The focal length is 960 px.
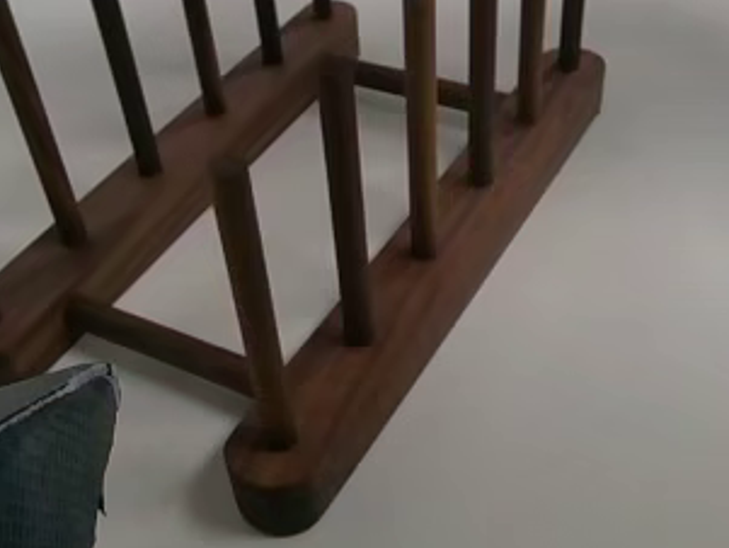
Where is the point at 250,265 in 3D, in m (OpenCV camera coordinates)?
(-0.022, -0.001, 0.185)

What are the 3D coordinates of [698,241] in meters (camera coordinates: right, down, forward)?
(0.099, -0.010, 0.288)

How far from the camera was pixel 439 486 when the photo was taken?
0.752 feet

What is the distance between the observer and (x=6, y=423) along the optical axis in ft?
0.25

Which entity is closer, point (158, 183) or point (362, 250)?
point (362, 250)

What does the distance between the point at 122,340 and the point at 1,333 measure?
3.2cm

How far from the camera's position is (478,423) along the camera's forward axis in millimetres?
244

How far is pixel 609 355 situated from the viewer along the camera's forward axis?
257mm

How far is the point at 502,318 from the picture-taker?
0.27 meters

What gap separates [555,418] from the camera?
24.2 cm

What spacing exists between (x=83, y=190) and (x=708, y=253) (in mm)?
202

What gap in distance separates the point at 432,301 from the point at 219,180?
9.8 cm

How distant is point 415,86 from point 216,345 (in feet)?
0.30

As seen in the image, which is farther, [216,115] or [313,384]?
[216,115]

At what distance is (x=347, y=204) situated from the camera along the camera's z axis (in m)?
0.22

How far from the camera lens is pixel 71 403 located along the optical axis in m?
0.09

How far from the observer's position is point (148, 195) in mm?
304

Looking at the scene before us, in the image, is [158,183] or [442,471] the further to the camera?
[158,183]

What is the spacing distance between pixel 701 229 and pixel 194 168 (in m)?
0.16

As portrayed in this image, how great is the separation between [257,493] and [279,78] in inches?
7.16

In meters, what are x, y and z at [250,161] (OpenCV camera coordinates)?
(-0.039, -0.039, 0.336)
